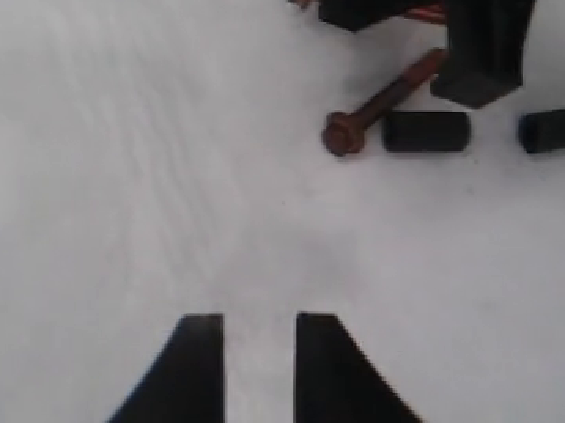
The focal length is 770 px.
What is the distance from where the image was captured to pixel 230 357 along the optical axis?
29.5 centimetres

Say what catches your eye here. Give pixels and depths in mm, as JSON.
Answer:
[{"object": "copper-coloured bolt", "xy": [384, 98], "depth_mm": 329}]

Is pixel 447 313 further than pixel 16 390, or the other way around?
pixel 447 313

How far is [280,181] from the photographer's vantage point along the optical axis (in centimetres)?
32.0

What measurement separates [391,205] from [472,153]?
4.7 cm

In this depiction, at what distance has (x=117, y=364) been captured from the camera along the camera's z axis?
11.21 inches

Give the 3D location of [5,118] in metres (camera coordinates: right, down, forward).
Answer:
(-0.109, -0.037, 0.302)

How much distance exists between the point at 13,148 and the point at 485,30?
0.19m

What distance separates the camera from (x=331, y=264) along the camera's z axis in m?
0.31

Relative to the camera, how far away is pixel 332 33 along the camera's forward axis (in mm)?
346

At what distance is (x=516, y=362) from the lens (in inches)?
12.59

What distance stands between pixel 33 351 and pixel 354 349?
20.4 centimetres

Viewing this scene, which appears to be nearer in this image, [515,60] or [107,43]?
[515,60]

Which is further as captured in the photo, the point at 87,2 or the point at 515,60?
the point at 87,2

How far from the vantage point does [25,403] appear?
0.27 meters

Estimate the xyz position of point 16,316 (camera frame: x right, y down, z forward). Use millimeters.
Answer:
(-96, 38, 282)

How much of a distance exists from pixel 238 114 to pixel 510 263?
5.12 inches

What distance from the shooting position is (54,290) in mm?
287
